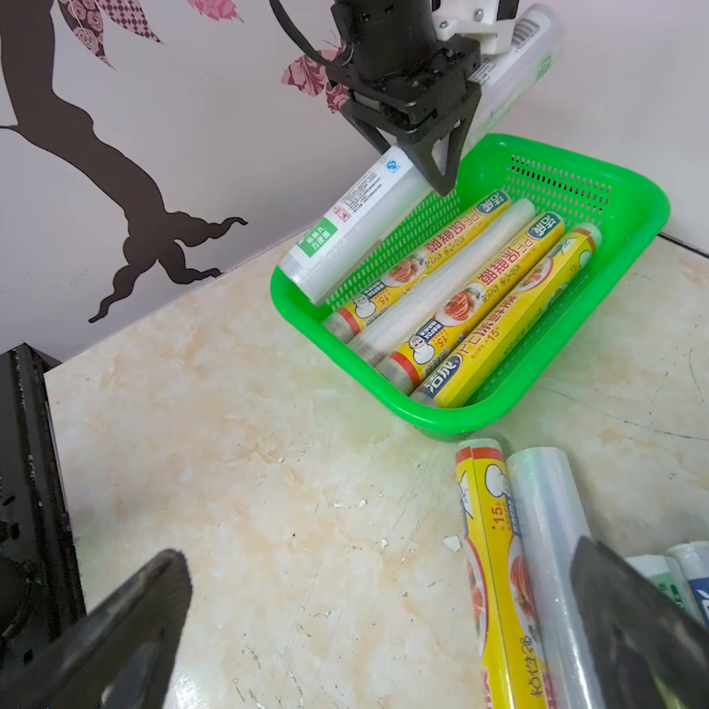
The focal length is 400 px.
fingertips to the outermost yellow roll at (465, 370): 281 mm
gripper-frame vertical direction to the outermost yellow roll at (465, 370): down
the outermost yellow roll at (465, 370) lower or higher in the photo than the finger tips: higher
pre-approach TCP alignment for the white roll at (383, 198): 1 mm right, 41 mm up
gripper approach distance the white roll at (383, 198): 268 mm
